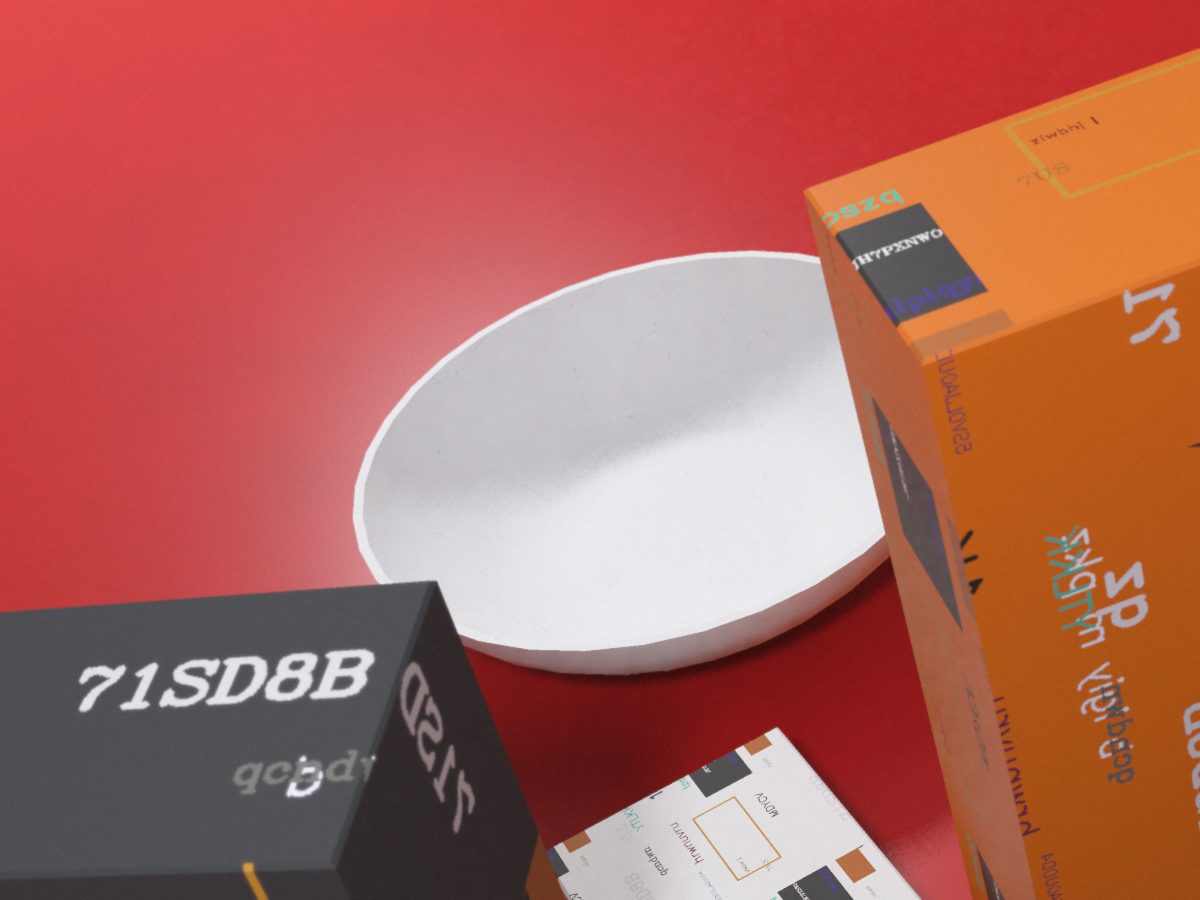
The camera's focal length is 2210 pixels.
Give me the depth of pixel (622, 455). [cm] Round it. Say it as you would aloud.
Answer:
Seventy-two centimetres
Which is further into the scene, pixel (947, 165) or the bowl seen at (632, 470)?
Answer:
The bowl seen at (632, 470)
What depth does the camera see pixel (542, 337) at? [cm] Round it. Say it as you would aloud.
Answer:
Seventy-three centimetres
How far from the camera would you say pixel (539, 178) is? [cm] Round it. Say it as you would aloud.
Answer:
Eighty-nine centimetres
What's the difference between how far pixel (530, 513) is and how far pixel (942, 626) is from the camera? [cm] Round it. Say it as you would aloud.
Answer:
Twenty-eight centimetres
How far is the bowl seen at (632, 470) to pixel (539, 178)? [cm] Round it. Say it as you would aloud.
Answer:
Twenty-one centimetres
